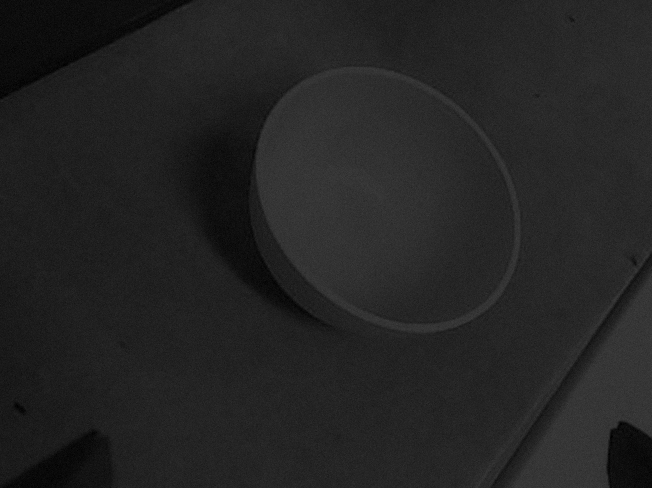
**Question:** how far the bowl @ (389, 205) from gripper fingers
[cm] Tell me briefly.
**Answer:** Distance from the fingertips to the bowl @ (389, 205): 29.7 cm.

